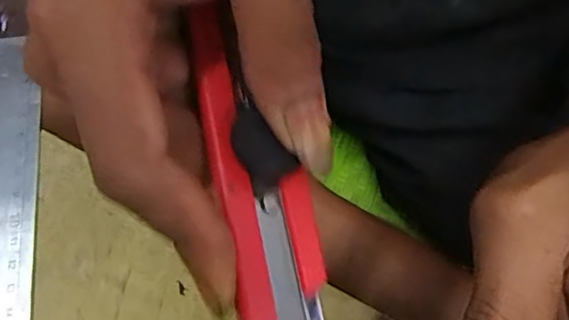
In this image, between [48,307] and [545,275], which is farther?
[48,307]

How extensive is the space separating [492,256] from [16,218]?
195 mm

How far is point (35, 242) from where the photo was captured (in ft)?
0.80

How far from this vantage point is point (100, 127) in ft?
0.42

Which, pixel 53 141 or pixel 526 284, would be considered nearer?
pixel 526 284

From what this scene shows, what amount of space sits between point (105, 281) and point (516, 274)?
0.16 metres

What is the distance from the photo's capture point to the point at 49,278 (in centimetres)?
23.9

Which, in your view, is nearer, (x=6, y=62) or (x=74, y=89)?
(x=74, y=89)

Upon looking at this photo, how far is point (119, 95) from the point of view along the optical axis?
12.8cm

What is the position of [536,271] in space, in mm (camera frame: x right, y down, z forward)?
(64, 28, 152)

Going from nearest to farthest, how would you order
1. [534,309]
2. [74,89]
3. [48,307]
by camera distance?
[74,89], [534,309], [48,307]

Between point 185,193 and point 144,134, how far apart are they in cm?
1.7

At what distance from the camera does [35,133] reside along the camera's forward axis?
26.3 cm

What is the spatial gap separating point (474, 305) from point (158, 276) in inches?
5.22

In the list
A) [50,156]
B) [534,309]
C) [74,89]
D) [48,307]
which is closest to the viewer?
[74,89]

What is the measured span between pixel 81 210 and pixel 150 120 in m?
0.14

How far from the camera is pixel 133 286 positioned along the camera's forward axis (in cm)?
23.8

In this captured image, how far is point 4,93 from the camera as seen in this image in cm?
26.9

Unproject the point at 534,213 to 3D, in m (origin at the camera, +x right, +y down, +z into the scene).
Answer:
(0.064, 0.014, 0.152)

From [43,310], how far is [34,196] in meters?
0.05

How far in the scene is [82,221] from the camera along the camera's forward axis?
0.810 feet

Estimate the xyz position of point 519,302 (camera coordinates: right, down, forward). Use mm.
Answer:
(60, 36, 152)

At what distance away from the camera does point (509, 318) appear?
0.496 ft
